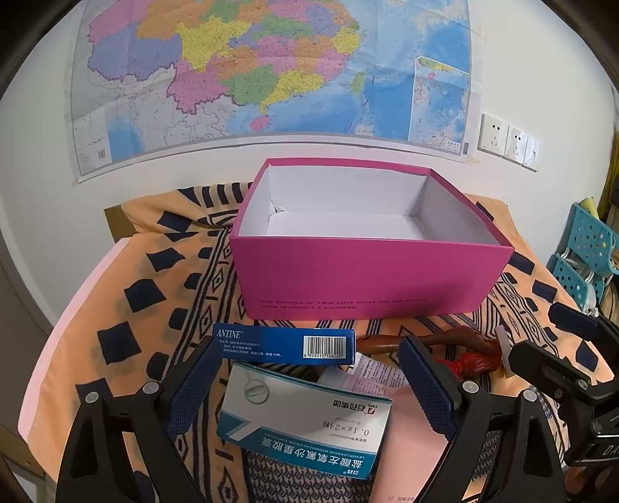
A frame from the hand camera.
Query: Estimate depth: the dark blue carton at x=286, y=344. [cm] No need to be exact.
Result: 16cm
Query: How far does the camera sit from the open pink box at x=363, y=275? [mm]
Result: 206mm
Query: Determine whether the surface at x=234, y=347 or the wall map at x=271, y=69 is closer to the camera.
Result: the surface at x=234, y=347
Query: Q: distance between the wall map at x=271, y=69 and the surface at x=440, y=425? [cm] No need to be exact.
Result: 47cm
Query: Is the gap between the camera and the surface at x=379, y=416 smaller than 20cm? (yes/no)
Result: yes
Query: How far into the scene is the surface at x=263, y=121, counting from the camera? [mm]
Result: 353mm
